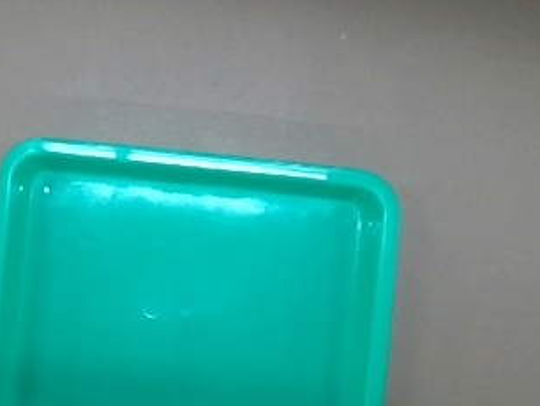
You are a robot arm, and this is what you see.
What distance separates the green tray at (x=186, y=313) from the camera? About 579 millimeters
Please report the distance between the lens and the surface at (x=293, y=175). About 575 millimeters
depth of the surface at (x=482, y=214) About 625 millimeters
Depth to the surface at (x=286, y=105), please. About 602 millimeters
